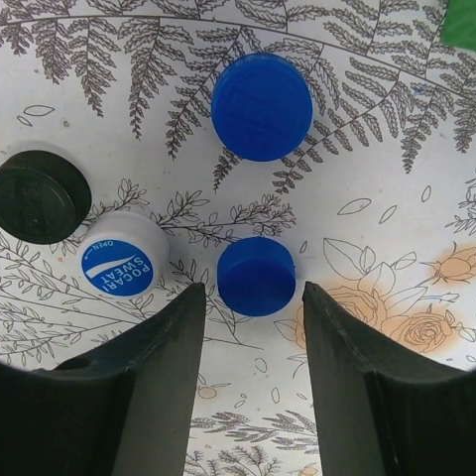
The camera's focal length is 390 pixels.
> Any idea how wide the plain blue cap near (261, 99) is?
2.9 centimetres.
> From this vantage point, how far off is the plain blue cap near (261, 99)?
10.9 centimetres.
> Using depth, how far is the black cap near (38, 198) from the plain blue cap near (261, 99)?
7.6 centimetres.
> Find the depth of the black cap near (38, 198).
12.2 centimetres.
